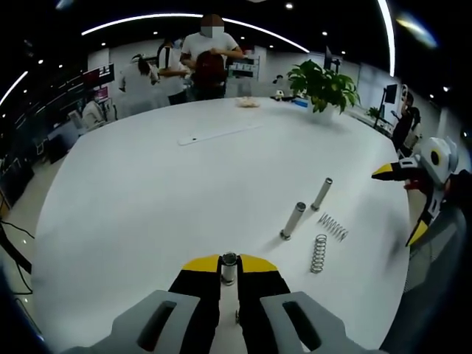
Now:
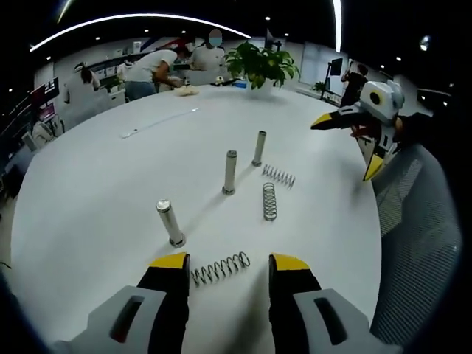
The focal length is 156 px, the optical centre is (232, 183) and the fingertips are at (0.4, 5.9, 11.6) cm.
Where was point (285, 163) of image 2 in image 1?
[340, 211]
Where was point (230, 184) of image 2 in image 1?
[290, 231]
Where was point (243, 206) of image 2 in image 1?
[294, 254]
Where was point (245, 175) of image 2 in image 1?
[302, 219]
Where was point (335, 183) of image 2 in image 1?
[379, 240]
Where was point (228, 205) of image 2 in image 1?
[283, 250]
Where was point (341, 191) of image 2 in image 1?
[382, 250]
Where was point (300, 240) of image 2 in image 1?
[335, 296]
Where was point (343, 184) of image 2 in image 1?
[385, 242]
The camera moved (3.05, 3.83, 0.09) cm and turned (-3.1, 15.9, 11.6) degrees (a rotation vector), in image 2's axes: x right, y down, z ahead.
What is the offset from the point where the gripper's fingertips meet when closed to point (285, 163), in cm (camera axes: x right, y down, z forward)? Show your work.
In image 1: (340, 211)
Lens distortion: too large to triangulate
Depth ≈ 27.1 cm
Right of the camera ≈ 9.6 cm
Down from the camera ≈ -3.7 cm
Offset = (right, down, depth) − fingertips = (9.6, -3.7, 27.1) − (0.4, 5.9, 11.6) = (9.2, -9.6, 15.5) cm
Between the fingers? no
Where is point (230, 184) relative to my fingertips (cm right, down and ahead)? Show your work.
In image 1: (290, 231)
Lens distortion: too large to triangulate
Depth ≈ 19.2 cm
Right of the camera = (x − centre x) × depth ÷ focal length = (230 − 232) × 19.2 ÷ 156 = -0.2 cm
Down from the camera = (y − centre y) × depth ÷ focal length = (184 − 183) × 19.2 ÷ 156 = 0.1 cm
Offset = (right, down, depth) − fingertips = (-0.2, 0.1, 19.2) − (0.4, 5.9, 11.6) = (-0.6, -5.8, 7.6) cm
Between the fingers? no
